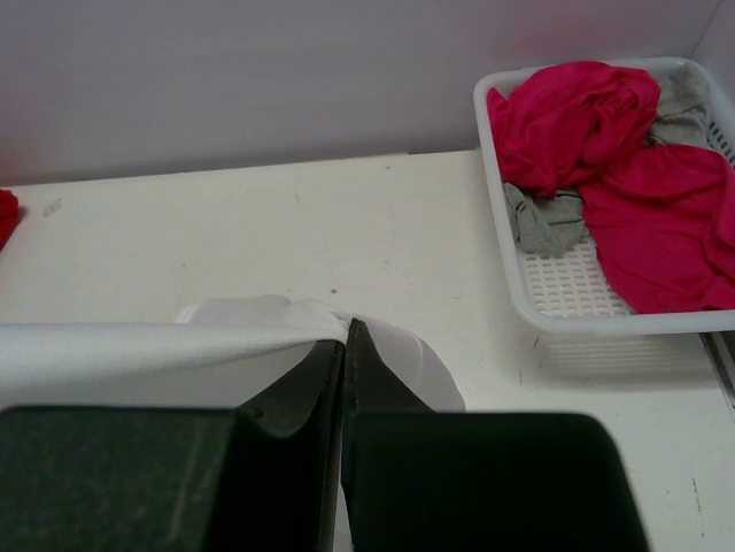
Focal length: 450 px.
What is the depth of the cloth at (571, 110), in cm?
52.1
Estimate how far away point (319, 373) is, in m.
0.097
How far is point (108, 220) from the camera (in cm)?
64.4
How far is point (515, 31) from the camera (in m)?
0.503
